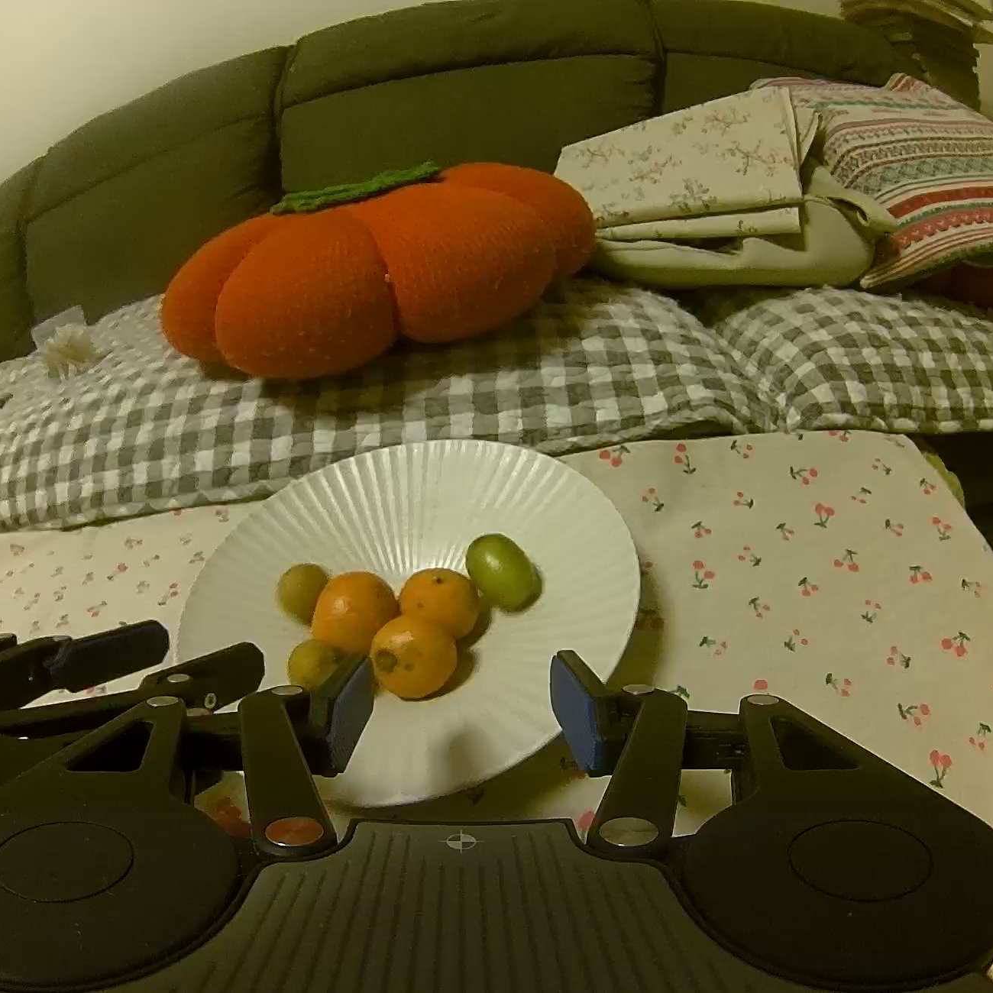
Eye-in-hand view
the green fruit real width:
27 mm
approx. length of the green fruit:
39 mm
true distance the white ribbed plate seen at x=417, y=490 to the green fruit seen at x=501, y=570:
84 mm
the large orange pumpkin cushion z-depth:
322 mm
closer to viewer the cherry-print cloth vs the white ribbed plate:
the cherry-print cloth
